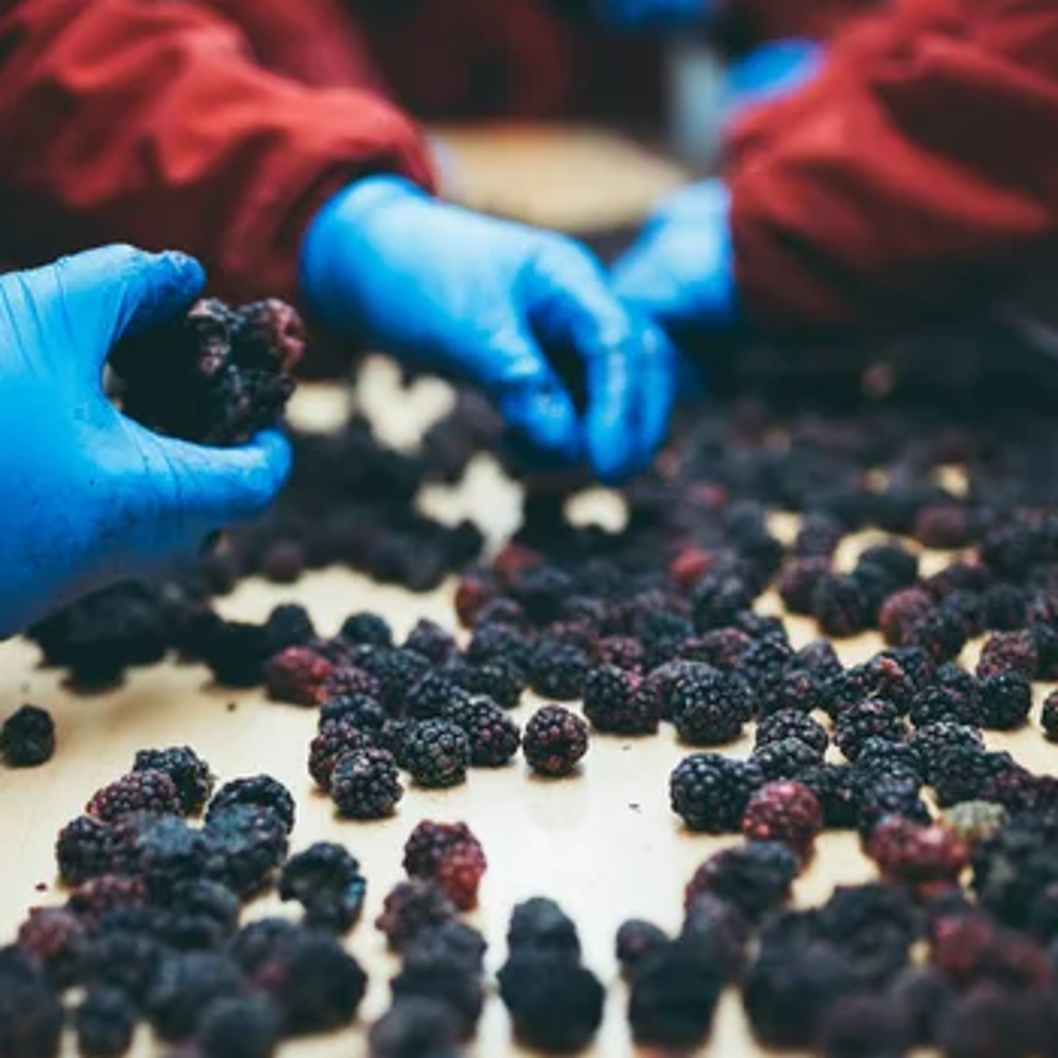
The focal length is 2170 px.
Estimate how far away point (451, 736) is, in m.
0.716
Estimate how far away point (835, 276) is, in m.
0.866
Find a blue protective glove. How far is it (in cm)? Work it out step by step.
Location: (494, 318)
Endpoints: (318, 216), (666, 418)
Size in the image = √((666 - 318)² + (418 - 216)²) = 402 px
Physical size ≈ 15.0 cm
Distance from the camera = focal length · physical size / size in the image = 2170 · 15.0 / 402 = 81.0 cm
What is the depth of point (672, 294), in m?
0.880
